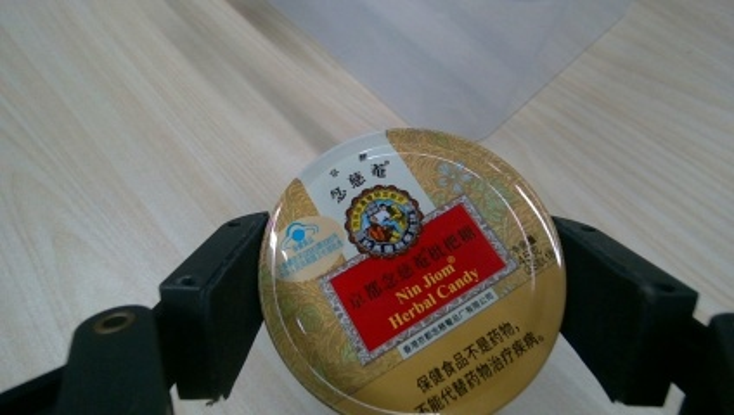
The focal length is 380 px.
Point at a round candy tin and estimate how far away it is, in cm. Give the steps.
Location: (414, 274)
Edge pixels: (260, 271), (563, 271)
Size in the image = 563 − 260 = 303 px
Actual size ≈ 5.8 cm
Depth = focal length × actual size / size in the image = 380 × 5.8 / 303 = 7.3 cm
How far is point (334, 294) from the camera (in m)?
0.071
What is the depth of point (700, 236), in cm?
18.0
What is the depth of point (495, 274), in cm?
7.1
